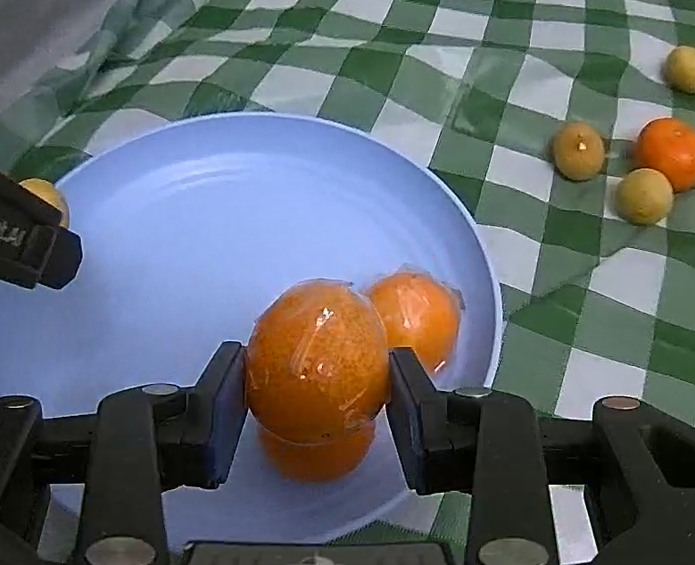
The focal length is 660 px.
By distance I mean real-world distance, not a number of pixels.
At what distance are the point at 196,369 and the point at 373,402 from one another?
126 millimetres

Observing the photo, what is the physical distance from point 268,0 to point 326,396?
0.339 metres

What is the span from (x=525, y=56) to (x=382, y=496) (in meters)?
0.252

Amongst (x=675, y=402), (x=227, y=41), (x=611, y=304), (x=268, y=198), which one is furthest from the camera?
(x=227, y=41)

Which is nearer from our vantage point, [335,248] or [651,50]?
[335,248]

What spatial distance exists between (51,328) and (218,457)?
0.176 metres

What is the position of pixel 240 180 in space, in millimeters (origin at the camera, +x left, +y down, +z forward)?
(48, -45, 294)

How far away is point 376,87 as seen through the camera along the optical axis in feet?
1.063

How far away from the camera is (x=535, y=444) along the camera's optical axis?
0.276ft

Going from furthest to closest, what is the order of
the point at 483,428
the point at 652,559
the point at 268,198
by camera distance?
1. the point at 268,198
2. the point at 483,428
3. the point at 652,559

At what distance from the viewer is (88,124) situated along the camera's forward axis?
0.971 feet

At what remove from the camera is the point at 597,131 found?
32.8cm

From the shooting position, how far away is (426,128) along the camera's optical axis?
326 mm

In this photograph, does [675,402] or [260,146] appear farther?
[260,146]

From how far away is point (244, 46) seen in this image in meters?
0.346

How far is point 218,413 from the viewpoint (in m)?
0.107

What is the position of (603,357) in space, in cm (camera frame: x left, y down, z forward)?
(-10.1, 3.1, 25.0)

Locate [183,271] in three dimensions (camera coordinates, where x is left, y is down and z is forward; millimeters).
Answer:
(67, -4, 270)

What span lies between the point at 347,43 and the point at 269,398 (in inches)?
10.89

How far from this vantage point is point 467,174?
0.315 metres

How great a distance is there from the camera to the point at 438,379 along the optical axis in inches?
9.21

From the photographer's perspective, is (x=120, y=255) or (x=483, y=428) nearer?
(x=483, y=428)

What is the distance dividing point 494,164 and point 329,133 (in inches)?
3.31
